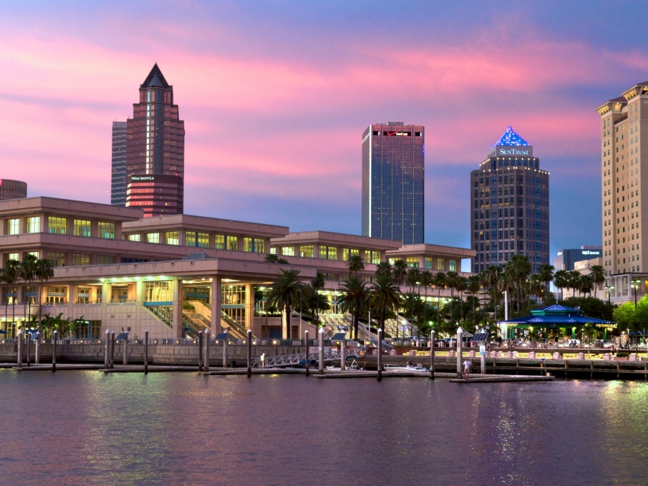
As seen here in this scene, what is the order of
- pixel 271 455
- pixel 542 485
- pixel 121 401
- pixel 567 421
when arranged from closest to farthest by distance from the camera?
pixel 542 485 < pixel 271 455 < pixel 567 421 < pixel 121 401

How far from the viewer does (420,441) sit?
52.3 metres

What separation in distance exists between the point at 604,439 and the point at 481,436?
6.63 metres

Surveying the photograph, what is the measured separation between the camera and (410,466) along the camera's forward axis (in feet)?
146

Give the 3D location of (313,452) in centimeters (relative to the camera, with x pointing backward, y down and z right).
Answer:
(-4856, 1050, -54)

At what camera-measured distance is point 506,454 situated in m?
47.9

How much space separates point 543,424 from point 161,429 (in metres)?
23.2

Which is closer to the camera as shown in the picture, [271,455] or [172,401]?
[271,455]

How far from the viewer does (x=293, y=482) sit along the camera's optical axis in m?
40.5

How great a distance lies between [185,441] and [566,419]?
82.7ft

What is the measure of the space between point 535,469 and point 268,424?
2081 cm

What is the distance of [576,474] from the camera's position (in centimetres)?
4263

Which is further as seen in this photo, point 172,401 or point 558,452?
point 172,401

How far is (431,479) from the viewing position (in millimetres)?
41304

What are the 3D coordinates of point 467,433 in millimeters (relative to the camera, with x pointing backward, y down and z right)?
(-55431, 10855, 8156)

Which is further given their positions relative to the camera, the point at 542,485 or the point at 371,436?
the point at 371,436

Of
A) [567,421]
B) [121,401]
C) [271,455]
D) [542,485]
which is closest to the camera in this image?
[542,485]

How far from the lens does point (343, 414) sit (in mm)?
64907

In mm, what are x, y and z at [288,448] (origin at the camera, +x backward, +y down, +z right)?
(-49819, 10559, -1803)

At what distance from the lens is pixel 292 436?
5407 centimetres

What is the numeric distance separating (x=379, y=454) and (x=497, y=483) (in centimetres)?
906

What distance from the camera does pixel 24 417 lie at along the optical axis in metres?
62.9

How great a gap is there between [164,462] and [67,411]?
23171 mm
